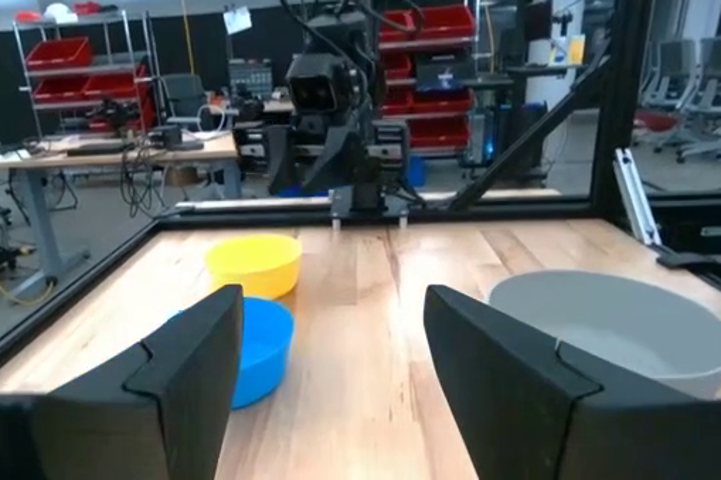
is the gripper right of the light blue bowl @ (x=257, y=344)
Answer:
Yep.
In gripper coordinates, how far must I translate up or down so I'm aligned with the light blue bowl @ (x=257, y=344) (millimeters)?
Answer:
Down by 193 mm.
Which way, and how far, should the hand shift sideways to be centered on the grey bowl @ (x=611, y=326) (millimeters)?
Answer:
Right by 268 mm.
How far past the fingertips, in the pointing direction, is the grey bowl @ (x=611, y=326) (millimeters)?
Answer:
253 mm.
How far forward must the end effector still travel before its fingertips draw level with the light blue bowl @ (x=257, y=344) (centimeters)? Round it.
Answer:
27 cm.
